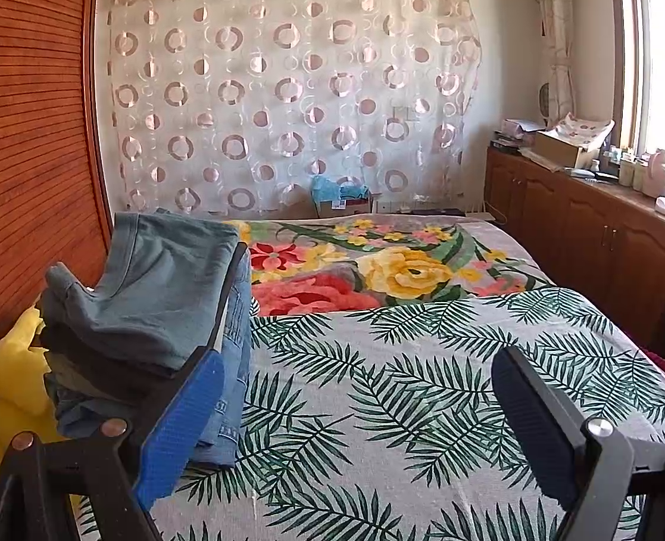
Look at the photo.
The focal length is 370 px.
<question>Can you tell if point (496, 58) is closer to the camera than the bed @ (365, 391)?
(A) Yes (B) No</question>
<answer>(B)</answer>
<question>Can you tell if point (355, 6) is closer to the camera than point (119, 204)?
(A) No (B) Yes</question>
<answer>(B)</answer>
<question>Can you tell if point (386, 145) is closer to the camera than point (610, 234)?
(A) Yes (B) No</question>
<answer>(B)</answer>
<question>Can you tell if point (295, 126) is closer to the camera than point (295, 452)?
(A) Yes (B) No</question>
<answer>(B)</answer>
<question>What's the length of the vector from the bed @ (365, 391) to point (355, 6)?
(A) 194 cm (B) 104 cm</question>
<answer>(A)</answer>
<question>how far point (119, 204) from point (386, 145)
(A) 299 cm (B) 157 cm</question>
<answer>(B)</answer>
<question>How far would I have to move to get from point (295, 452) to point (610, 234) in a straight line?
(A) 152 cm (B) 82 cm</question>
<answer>(A)</answer>
